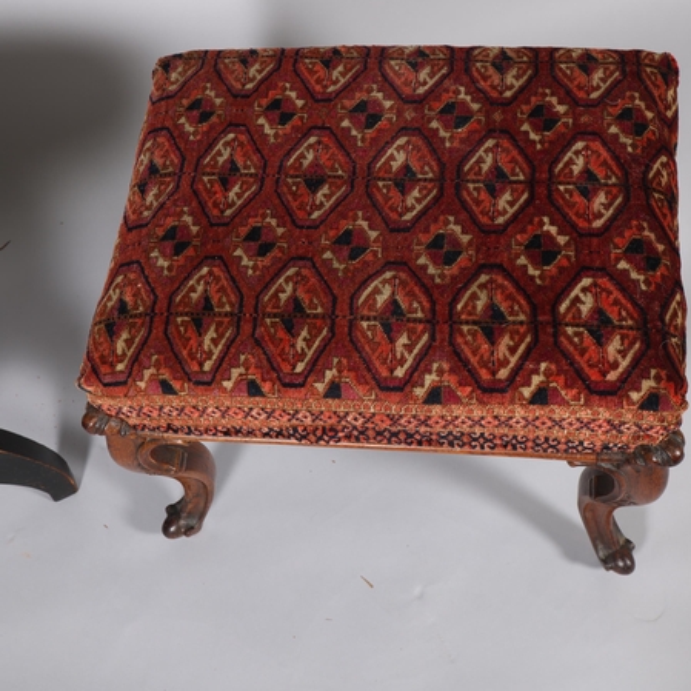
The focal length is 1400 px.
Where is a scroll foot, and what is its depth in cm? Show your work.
Position in the image: (624, 493)
Endpoints: (594, 548), (674, 433)
Apparent span = sqrt((674 - 594)^2 + (548 - 433)^2) = 140 px
Physical span ≈ 13.5 cm
Distance from the camera = focal length * physical span / apparent span = 1400 * 13.5 / 140 = 135.0 cm
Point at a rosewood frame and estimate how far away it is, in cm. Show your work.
Position in the image: (591, 493)
Endpoints: (116, 460), (660, 493)
Apparent span = sqrt((660 - 116)^2 + (493 - 460)^2) = 545 px
Physical span ≈ 53.7 cm
Distance from the camera = focal length * physical span / apparent span = 1400 * 53.7 / 545 = 137.9 cm
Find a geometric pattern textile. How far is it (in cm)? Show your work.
Position in the image: (402, 250)
Endpoints: (111, 263), (674, 240)
Apparent span = sqrt((674 - 111)^2 + (263 - 240)^2) = 563 px
Physical span ≈ 51.1 cm
Distance from the camera = focal length * physical span / apparent span = 1400 * 51.1 / 563 = 127.1 cm
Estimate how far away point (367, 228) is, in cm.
127.8
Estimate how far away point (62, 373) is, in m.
1.65
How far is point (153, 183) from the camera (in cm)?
133.1
